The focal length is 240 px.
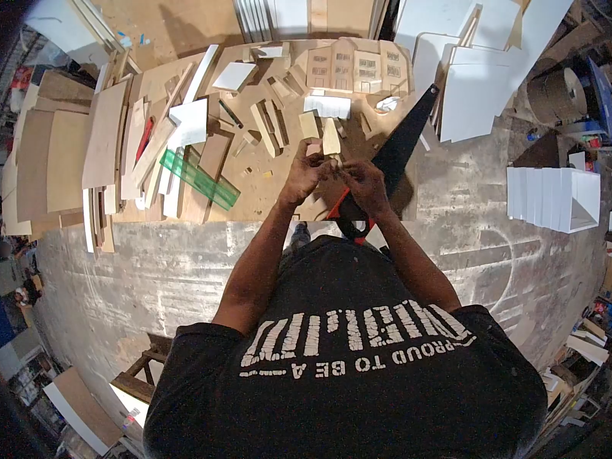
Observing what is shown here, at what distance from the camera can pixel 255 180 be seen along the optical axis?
1.978 ft

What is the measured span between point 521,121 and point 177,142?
2.29m

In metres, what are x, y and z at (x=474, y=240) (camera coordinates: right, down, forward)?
(1.231, 0.089, 1.406)

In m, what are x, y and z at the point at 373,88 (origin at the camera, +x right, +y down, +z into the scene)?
(0.172, -0.376, 0.525)

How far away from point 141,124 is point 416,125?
0.83 meters

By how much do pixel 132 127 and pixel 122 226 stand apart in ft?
5.11

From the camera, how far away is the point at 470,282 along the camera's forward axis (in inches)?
57.52

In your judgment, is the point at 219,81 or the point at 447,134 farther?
the point at 447,134

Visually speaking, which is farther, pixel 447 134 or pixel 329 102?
pixel 447 134

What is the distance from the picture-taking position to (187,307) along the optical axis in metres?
1.67

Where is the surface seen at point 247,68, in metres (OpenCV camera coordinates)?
(-0.161, -0.416, 0.495)

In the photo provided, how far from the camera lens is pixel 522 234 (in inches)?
55.81

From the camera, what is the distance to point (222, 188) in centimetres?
60.9

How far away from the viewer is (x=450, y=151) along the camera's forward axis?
50.82 inches

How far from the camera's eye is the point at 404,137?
560 mm

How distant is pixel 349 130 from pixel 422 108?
231 millimetres

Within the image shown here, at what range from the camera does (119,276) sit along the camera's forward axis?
1.74 metres

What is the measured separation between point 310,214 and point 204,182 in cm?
30.2

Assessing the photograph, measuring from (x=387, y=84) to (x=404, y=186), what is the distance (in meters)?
0.29

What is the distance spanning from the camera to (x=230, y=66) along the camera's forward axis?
518mm
